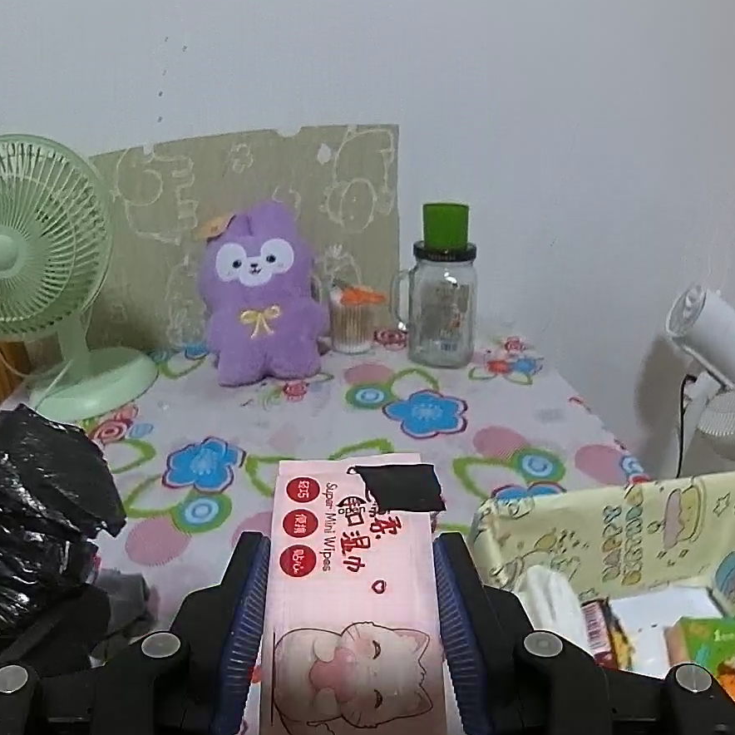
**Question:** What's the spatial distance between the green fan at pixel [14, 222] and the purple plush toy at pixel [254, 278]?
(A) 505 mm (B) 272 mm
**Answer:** B

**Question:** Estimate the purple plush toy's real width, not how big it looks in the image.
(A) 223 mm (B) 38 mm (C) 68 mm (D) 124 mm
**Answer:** D

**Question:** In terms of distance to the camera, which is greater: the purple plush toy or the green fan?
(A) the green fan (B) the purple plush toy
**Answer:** B

